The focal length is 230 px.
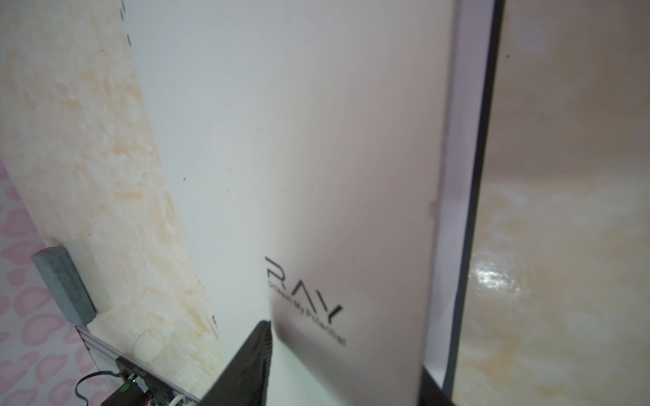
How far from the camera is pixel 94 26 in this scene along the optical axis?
0.215 m

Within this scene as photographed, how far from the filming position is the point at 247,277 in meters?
0.110

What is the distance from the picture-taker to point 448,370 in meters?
0.165

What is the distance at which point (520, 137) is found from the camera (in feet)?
0.357

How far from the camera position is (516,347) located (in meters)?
0.140

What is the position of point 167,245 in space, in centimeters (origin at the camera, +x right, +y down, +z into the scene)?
(-19.0, 4.8, 27.7)

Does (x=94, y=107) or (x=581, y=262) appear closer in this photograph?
(x=581, y=262)

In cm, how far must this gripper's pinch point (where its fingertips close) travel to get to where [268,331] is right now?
2.1

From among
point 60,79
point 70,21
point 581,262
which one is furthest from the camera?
point 60,79

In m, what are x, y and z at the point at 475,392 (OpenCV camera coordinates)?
(0.109, 0.127, 0.162)

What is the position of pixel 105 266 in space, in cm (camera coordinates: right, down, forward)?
(-37.7, 10.3, 39.3)

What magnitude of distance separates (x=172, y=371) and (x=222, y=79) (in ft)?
1.737

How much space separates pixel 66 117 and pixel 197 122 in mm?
344

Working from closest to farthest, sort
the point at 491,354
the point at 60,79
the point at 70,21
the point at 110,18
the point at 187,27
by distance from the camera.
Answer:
the point at 187,27
the point at 491,354
the point at 110,18
the point at 70,21
the point at 60,79

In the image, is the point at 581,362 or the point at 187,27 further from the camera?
the point at 581,362

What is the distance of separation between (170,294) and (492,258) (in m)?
0.371

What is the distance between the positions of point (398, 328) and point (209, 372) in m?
0.402

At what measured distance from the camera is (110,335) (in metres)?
0.510

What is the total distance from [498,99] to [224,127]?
0.124 metres

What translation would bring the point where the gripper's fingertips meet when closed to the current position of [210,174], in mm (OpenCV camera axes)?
(-50, -63, 10)

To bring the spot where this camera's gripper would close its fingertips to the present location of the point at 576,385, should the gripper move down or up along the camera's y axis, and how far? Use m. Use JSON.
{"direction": "down", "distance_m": 0.049}

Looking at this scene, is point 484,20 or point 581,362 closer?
point 484,20

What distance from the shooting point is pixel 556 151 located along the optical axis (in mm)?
105

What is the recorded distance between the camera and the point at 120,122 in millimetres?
245

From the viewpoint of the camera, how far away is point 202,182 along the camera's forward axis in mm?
113

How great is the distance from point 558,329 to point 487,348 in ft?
0.130

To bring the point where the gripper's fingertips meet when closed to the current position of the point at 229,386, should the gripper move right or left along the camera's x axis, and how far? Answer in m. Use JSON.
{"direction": "left", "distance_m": 0.024}
